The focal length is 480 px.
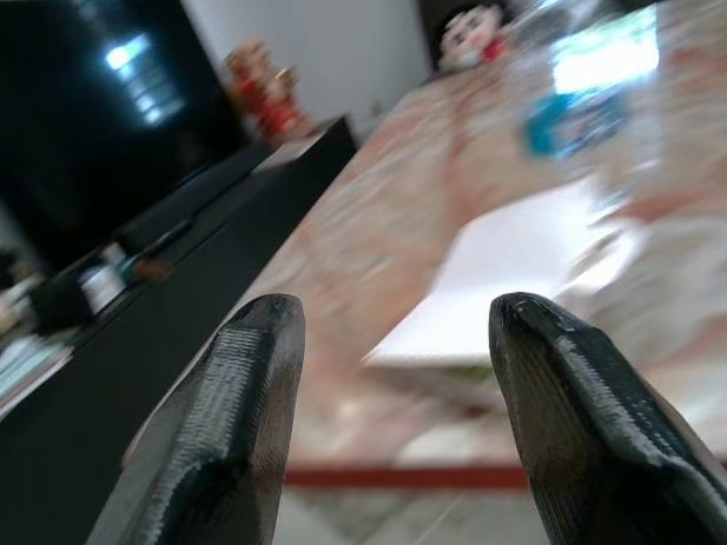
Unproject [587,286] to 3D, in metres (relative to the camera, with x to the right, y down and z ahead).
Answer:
(0.087, 0.006, 0.185)

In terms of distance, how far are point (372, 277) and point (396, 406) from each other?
0.126 m

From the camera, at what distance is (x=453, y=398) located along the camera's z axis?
19.7 cm

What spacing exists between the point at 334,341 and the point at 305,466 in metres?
0.080

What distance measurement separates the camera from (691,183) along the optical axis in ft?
0.889

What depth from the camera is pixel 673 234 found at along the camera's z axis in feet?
0.771

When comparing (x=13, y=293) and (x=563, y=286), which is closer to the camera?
(x=563, y=286)

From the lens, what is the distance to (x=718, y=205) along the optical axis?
24.3cm

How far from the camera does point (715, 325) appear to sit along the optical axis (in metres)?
0.181

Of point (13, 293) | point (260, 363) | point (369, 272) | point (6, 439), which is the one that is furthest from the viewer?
point (13, 293)

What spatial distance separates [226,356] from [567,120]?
0.234 m

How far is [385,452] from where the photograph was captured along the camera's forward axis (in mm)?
189

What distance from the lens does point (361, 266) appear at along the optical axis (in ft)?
1.117

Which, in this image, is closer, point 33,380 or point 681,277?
point 681,277

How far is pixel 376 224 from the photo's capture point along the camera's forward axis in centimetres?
40.3

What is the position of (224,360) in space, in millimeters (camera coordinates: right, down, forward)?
(-19, 12, 66)

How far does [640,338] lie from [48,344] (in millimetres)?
958

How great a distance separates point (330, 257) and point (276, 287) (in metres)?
0.048

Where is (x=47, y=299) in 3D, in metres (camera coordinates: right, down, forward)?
(-0.587, 0.050, 0.882)

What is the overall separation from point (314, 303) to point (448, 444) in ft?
0.530

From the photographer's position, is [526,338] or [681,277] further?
[681,277]

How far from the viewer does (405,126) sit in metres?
0.669

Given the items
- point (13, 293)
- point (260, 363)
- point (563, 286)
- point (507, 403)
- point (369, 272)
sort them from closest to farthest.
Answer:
point (260, 363) < point (507, 403) < point (563, 286) < point (369, 272) < point (13, 293)
